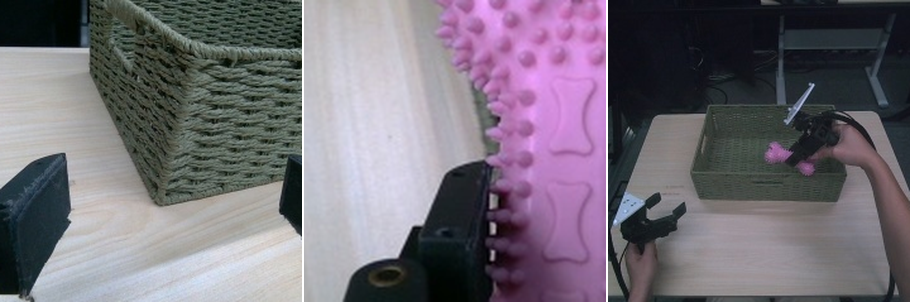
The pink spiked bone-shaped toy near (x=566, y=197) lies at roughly 0.073 m from the camera.
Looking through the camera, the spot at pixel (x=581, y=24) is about 0.075 m away.
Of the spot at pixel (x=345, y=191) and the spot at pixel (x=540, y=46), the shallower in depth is the spot at pixel (x=540, y=46).
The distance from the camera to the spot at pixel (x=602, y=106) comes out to 0.072 m.
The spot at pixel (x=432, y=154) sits 0.280 m from the camera.
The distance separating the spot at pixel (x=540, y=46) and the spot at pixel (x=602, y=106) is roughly 0.014 m.
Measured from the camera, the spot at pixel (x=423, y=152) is 0.282 m away.
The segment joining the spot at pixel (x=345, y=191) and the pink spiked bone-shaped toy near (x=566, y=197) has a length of 0.231 m.
